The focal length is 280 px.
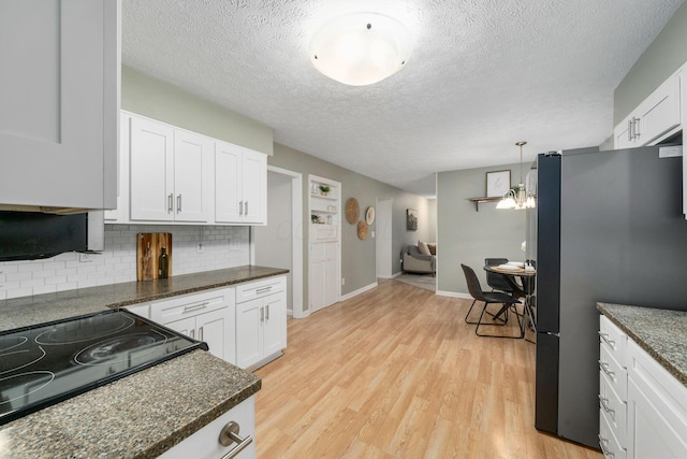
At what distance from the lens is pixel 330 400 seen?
6.66 feet

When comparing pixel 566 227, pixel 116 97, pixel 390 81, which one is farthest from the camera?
pixel 390 81

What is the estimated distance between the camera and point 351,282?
515 centimetres

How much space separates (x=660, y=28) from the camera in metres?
1.53

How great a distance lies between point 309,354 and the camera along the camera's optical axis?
277 centimetres

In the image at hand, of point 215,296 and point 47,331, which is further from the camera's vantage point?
point 215,296

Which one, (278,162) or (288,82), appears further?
(278,162)

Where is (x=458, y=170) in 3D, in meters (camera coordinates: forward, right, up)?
(5.03, 2.11, 1.08)

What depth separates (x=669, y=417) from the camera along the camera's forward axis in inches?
35.9

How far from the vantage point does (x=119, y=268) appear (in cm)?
208

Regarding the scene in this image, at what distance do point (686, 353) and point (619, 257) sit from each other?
0.67 meters

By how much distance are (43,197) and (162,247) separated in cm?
216

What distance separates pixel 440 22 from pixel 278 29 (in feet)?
2.94

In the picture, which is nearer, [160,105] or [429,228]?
[160,105]

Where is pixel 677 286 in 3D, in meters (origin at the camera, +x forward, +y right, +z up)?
(1.39, 1.68, -0.29)

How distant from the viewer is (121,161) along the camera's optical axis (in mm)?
1883

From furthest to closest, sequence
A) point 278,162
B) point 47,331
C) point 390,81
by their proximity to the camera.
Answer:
point 278,162 > point 390,81 > point 47,331

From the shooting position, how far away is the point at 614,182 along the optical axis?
149 centimetres

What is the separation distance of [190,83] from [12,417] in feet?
7.36

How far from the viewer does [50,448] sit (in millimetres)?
505

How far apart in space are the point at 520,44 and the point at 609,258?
134 cm

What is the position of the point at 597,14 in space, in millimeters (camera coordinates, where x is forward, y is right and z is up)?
(1442, 1329, 1124)

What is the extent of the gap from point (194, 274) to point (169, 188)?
2.66 ft
